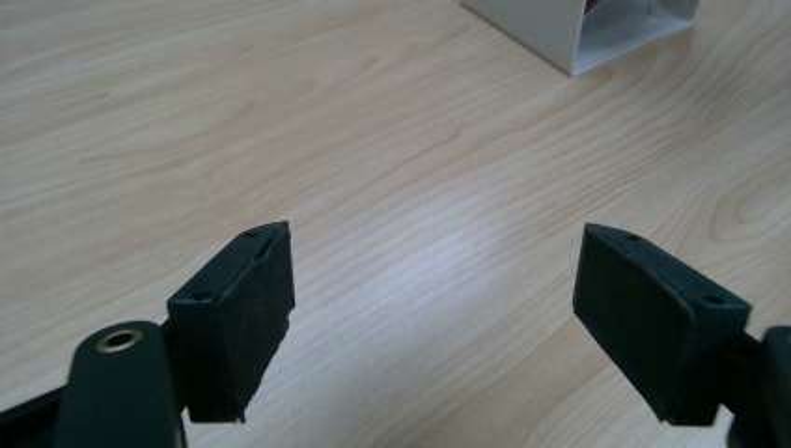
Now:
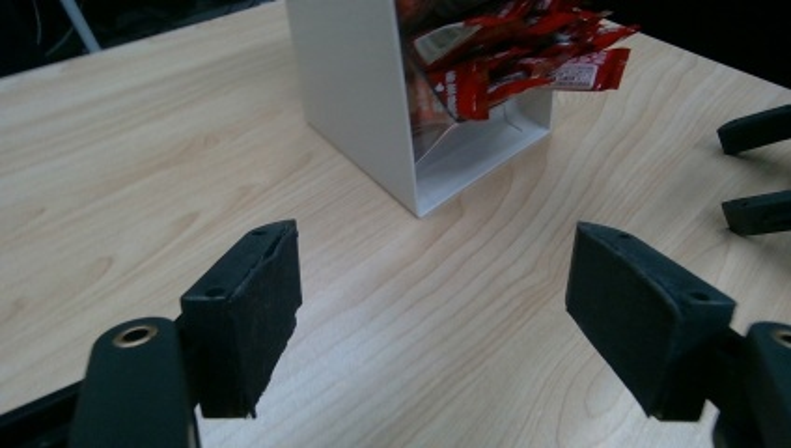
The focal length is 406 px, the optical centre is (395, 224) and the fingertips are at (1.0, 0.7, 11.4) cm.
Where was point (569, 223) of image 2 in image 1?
[715, 92]
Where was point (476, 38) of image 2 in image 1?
out of view
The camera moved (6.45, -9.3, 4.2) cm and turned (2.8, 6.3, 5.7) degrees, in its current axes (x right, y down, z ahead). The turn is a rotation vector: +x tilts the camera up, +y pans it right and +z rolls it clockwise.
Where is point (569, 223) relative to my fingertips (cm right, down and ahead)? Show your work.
In image 1: (715, 92)
Lens distortion: small
Corrected for the turn = (715, 92) rotated by (-2.8, -6.3, -5.7) degrees = (632, 96)
Shift in y = 96 − 223 = -127 px
Pixels from centre = 96 − 224 = -128 px
Depth = (focal length × move down − pixels from centre × move ahead) ÷ shift = (406 × (-9.3) − (-128) × 4.2) ÷ (-127) = (-3775.8 − (-537.6)) ÷ (-127) = -3238.2 ÷ (-127) = 25.5 cm
Right of the camera = (x − centre x) × depth ÷ focal length = (569 − 395) × 25.5 ÷ 406 = 10.9 cm
Down from the camera = (y − centre y) × depth ÷ focal length = (223 − 224) × 25.5 ÷ 406 = -0.1 cm
Offset = (right, down, depth) − fingertips = (10.9, -0.1, 25.5) − (1.0, 0.7, 11.4) = (9.9, -0.8, 14.1) cm
Would closing now pinch that exact spot? no
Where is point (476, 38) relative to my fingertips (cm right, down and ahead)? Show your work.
In image 1: out of view, so can't triangulate
Estimated depth ≈ 17.3 cm
Right of the camera = (x − centre x) × depth ÷ focal length = (476 − 395) × 17.3 ÷ 406 = 3.5 cm
Down from the camera = (y − centre y) × depth ÷ focal length = (38 − 224) × 17.3 ÷ 406 = -7.9 cm
Offset = (right, down, depth) − fingertips = (3.5, -7.9, 17.3) − (1.0, 0.7, 11.4) = (2.5, -8.6, 5.9) cm
Would closing now pinch that exact spot? no
